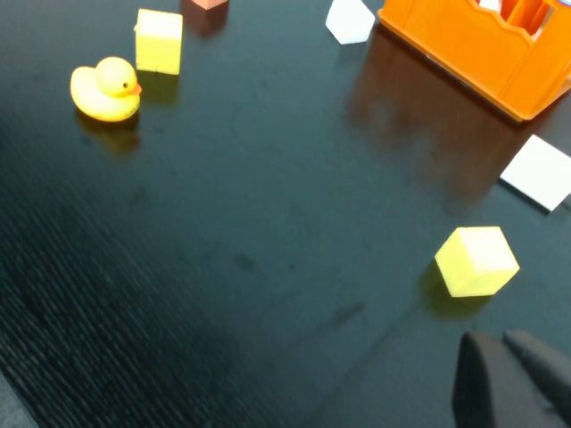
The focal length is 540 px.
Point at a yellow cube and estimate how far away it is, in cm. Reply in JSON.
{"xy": [475, 259], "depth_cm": 36.2}
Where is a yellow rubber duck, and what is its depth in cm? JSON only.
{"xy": [105, 87], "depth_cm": 39.3}
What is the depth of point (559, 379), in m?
0.094
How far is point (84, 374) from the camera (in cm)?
29.5
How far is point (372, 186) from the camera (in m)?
0.432
